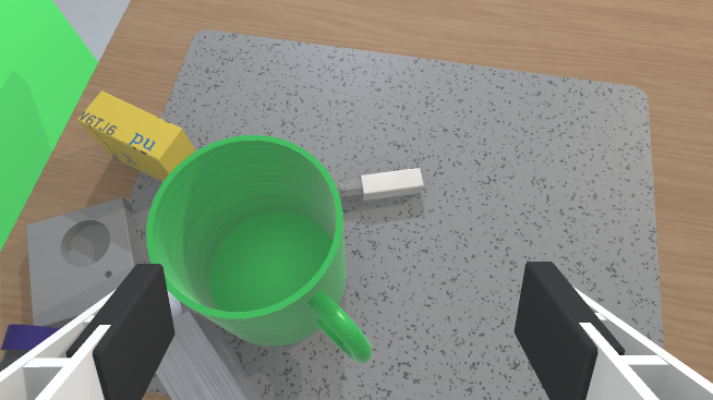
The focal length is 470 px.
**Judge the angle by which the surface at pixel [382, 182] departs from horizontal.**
0 deg.

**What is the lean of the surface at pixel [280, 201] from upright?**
0 deg.

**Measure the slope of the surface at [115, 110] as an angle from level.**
0 deg.

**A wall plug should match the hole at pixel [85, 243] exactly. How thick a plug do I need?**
0.032 m.

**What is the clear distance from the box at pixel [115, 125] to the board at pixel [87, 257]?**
0.025 m.

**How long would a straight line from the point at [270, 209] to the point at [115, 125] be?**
0.111 m.

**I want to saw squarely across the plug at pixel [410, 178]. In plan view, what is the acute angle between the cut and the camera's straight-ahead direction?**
9 deg.

